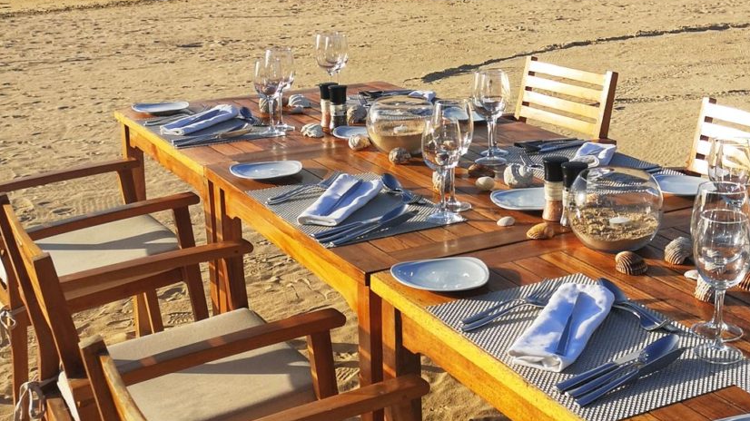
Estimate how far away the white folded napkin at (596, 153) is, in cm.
309.2
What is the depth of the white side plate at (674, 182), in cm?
290.0
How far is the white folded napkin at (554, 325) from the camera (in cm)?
193.3
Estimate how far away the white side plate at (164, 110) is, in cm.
382.8
